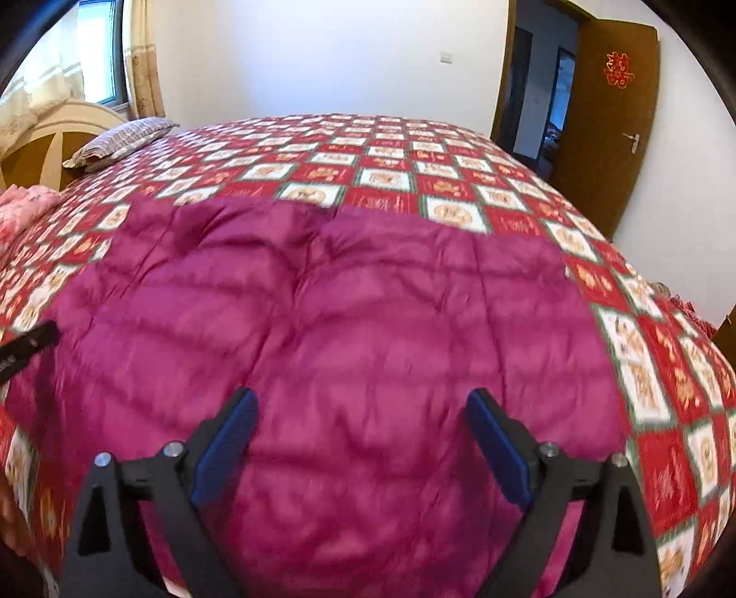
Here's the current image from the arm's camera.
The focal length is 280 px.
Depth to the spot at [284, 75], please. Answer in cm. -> ~142.4 centimeters.
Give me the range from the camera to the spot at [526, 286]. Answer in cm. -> ~18.2 centimeters.
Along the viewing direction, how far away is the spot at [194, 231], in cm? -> ~21.4 centimeters.
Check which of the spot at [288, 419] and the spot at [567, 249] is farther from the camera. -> The spot at [567, 249].
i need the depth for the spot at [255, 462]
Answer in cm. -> ~10.4 centimeters.
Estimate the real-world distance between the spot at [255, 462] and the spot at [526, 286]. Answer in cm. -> ~20.3 centimeters.
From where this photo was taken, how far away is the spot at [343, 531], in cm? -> ~9.1 centimeters.
